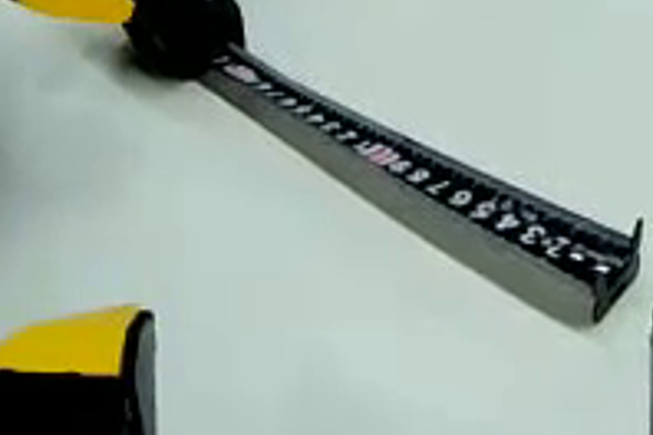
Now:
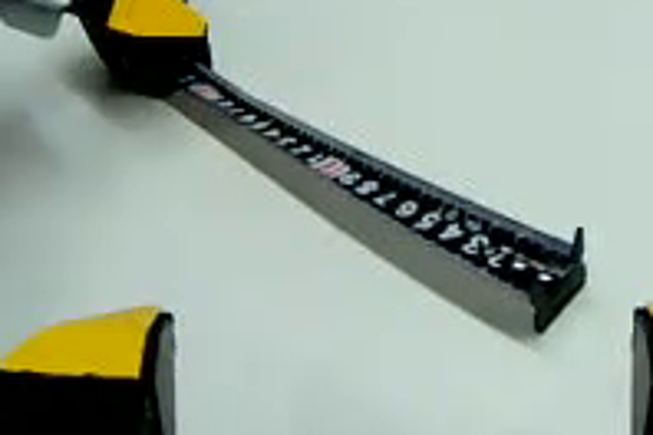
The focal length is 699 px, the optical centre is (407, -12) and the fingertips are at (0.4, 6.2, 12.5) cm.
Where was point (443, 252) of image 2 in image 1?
[500, 241]
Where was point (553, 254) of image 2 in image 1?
[611, 245]
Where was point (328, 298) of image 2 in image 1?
[379, 286]
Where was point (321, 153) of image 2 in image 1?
[368, 139]
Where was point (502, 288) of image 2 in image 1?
[562, 278]
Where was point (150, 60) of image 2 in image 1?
[183, 40]
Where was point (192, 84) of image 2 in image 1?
[227, 64]
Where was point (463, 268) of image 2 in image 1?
[521, 258]
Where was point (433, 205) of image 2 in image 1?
[488, 195]
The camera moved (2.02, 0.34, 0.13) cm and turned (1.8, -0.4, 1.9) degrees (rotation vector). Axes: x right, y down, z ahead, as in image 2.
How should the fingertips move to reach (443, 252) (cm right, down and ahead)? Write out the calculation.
In image 1: (500, 241)
Lens distortion: significant, but it mostly cancels in the depth
Without the rotation = (500, 241) rotated by (-1.8, 0.4, -1.9) degrees = (515, 263)
Disparity in x = 515 - 443 = 72 px
Pixels from centre = 515 - 407 = 108 px
Depth = (focal length * move right - pixels from centre * move ahead) / disparity = (699 * 2.02 - 108 * 0.13) / 72 = (1411.98 - 14.04) / 72 = 1397.94 / 72 = 19.4 cm
Right of the camera: about 1.1 cm
Down from the camera: about 7.7 cm
Offset = (right, down, depth) - fingertips = (1.1, 7.7, 19.4) - (0.4, 6.2, 12.5) = (0.7, 1.5, 6.9) cm
Between the fingers? no
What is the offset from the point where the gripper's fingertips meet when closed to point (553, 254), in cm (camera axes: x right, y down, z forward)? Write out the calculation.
In image 1: (611, 245)
Lens distortion: too large to triangulate
Depth: about 18.2 cm
Right of the camera: about 4.1 cm
Down from the camera: about 7.4 cm
Offset = (right, down, depth) - fingertips = (4.1, 7.4, 18.2) - (0.4, 6.2, 12.5) = (3.7, 1.2, 5.7) cm
Between the fingers? no
